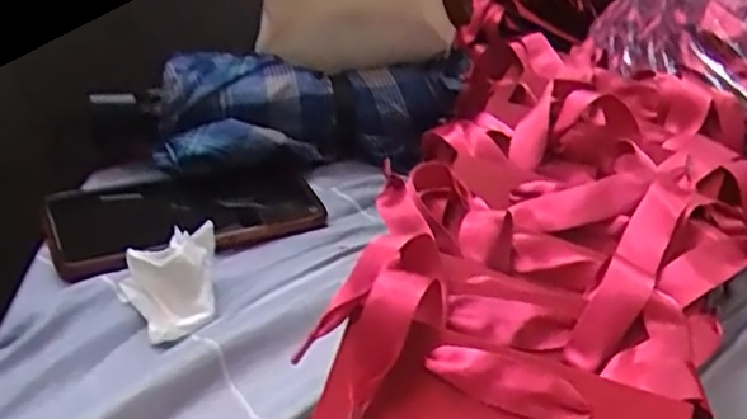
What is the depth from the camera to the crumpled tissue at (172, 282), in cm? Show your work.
Edge pixels: (175, 225), (175, 340)
Actual size across the line of sight ≈ 6.1 cm
Size in the image = 340 - 225 = 115 px
Focal length ≈ 730 px
Distance from the camera = focal length × actual size / size in the image = 730 × 6.1 / 115 = 38.7 cm
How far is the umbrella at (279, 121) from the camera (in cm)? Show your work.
Edge pixels: (91, 102), (455, 100)
Actual size across the line of sight ≈ 26.7 cm
Size in the image = √((455 - 91)² + (102 - 100)²) = 364 px
Distance from the camera = focal length × actual size / size in the image = 730 × 26.7 / 364 = 53.5 cm
